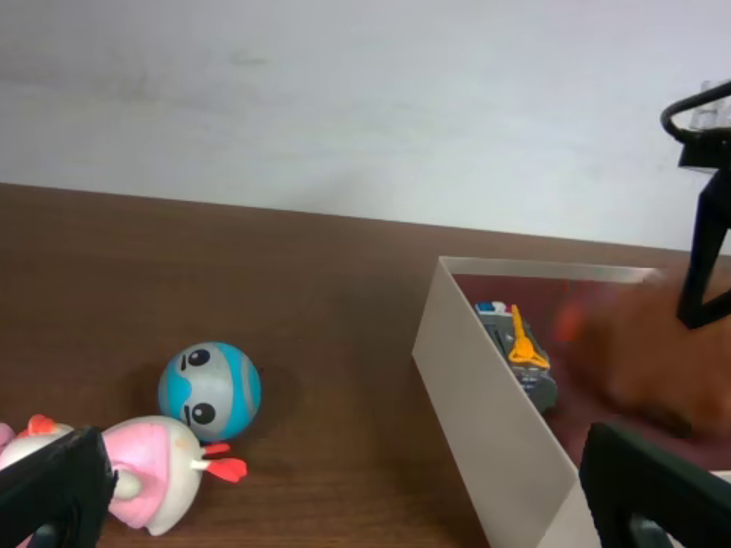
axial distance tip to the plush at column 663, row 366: 182 mm.
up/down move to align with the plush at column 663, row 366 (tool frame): Down by 116 mm.
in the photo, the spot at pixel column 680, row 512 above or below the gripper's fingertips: Below.
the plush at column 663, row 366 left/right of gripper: Right.
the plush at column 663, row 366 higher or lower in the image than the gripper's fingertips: Higher.
